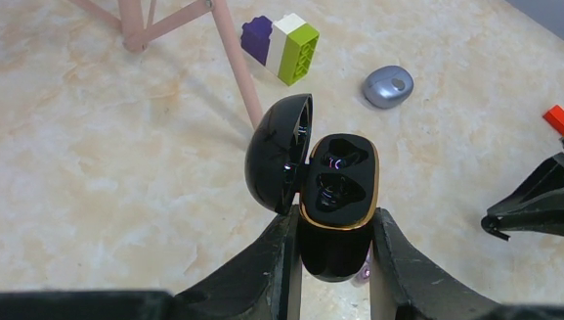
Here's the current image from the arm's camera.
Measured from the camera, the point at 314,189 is 4.8 inches away.
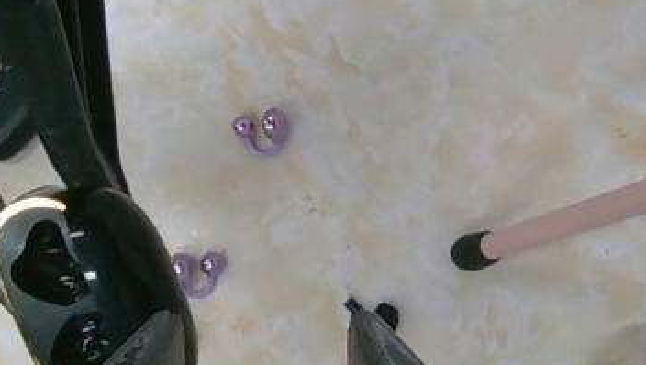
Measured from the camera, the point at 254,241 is 17.4 inches away.
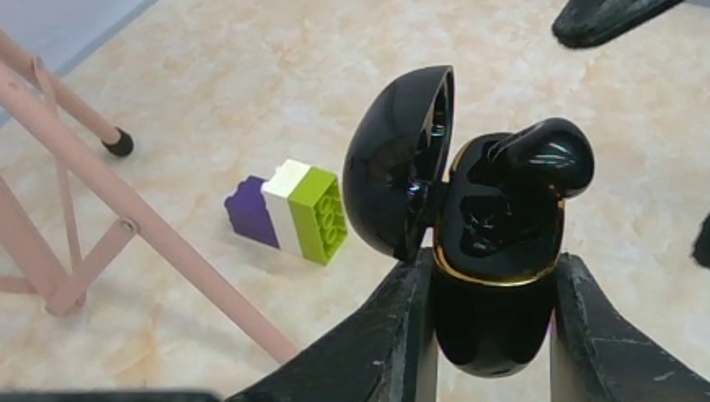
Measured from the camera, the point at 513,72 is 25.0 inches away.
